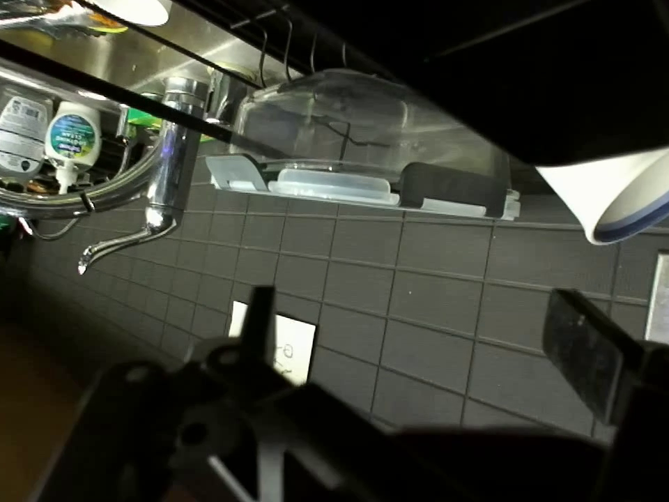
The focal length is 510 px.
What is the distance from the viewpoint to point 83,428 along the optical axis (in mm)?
89

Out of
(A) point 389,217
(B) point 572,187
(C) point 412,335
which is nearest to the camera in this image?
(B) point 572,187

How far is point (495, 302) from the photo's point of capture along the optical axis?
40.7 cm

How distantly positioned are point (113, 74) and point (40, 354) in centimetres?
87.0

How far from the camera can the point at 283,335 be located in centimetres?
60.2

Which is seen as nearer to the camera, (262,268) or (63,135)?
(262,268)

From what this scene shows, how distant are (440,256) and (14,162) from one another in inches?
26.97

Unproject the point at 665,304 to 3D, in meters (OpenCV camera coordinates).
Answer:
(0.203, 0.033, 0.320)

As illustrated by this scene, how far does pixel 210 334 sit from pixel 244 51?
0.445 metres

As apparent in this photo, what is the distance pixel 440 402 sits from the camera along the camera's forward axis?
43.1cm

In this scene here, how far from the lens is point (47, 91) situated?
76.6 cm

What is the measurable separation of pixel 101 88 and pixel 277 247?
1.155 feet

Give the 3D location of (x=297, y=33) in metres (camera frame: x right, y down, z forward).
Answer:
(-0.026, -0.153, 0.360)

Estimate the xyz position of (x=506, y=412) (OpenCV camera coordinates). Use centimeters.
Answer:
(12.9, 12.1, 38.7)

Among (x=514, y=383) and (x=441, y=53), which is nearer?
(x=441, y=53)

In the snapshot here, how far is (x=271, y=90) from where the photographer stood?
31.6 centimetres

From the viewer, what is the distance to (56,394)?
0.969 m

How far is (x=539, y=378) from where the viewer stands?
0.372m

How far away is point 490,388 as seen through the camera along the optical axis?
15.75 inches

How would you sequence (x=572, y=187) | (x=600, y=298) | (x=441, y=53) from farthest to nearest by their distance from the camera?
(x=600, y=298)
(x=572, y=187)
(x=441, y=53)

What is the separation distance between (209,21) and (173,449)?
12.87 inches

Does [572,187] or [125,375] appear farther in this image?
[572,187]

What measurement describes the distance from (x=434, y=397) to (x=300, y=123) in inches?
10.53
